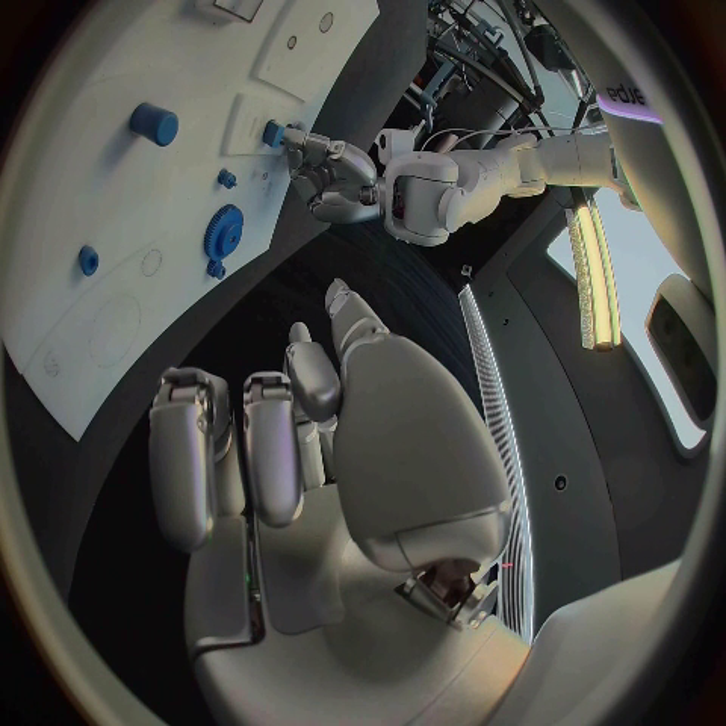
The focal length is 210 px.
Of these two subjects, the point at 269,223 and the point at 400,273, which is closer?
the point at 269,223

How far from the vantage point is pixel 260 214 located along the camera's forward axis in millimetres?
263

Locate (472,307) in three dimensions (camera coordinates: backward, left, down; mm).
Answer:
(-2532, -1598, -609)

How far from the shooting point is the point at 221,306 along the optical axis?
1.046 feet

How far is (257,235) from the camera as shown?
29.4cm

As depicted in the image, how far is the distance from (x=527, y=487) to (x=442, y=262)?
2.66 m

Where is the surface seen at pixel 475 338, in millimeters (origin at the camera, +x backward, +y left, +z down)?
(-2225, -1432, -239)

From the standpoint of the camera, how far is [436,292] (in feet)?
7.52

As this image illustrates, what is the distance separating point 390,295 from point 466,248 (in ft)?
6.69

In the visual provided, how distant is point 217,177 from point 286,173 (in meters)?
0.14

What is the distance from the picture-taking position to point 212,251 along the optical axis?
193 millimetres

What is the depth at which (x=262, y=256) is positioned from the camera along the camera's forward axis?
1.217ft

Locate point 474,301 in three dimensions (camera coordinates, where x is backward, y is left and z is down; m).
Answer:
(-2.563, -1.650, -0.689)

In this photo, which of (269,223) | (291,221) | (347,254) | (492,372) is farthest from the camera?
(492,372)

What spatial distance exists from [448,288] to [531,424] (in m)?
2.08

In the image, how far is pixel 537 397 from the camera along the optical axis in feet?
4.06

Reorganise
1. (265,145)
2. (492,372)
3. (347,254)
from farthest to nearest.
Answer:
(492,372), (347,254), (265,145)

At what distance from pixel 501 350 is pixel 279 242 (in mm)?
2158

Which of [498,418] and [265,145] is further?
[498,418]

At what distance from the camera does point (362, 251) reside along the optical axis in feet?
5.06

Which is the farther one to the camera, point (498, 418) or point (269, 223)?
point (498, 418)

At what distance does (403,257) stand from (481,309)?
119.6 centimetres

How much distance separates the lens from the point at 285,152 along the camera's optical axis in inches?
8.21
